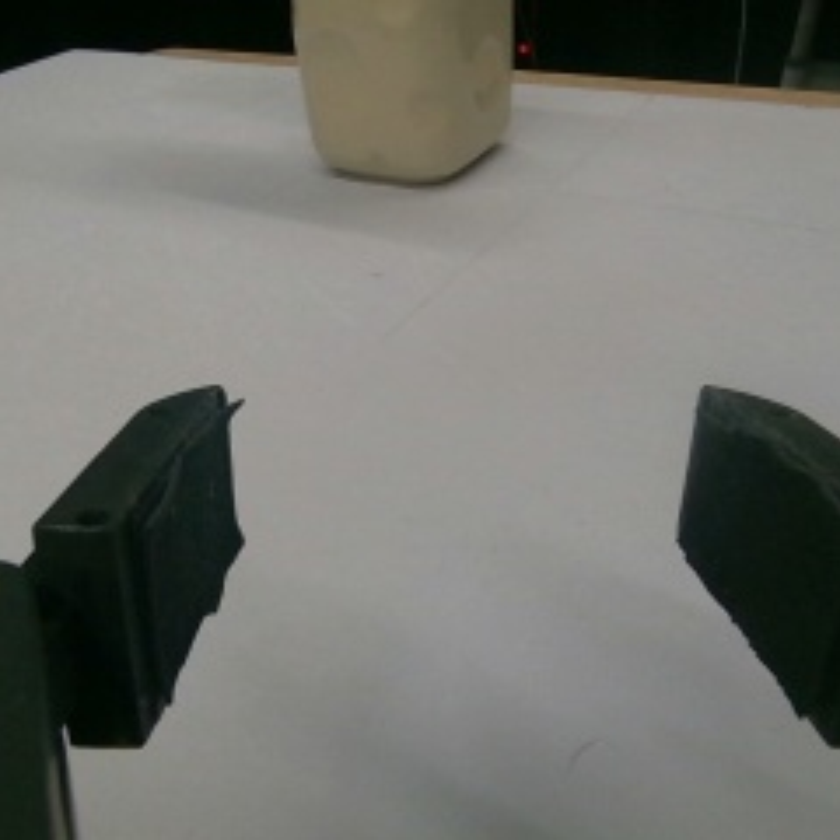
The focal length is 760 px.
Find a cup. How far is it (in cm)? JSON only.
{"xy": [411, 85], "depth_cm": 31.4}
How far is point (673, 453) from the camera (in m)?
0.195
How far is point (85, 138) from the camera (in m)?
0.454
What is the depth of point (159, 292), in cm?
28.8
